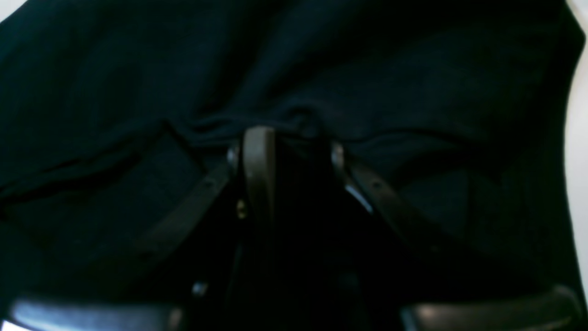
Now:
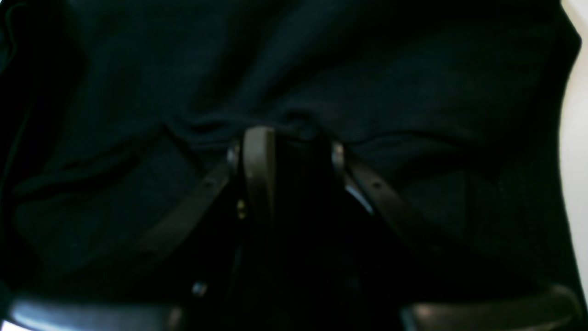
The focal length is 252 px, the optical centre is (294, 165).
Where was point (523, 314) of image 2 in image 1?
on the gripper
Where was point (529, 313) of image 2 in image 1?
on the gripper
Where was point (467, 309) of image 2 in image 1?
on the gripper
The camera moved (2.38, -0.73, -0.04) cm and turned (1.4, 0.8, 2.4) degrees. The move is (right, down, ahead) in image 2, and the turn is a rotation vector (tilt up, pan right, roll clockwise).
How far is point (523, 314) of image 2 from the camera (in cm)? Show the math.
Same point in image 1: it moves with the camera, so can't triangulate
Estimated depth ~ 4.0 cm
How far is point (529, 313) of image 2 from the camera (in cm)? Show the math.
Same point in image 1: it moves with the camera, so can't triangulate
Estimated depth ~ 4.0 cm
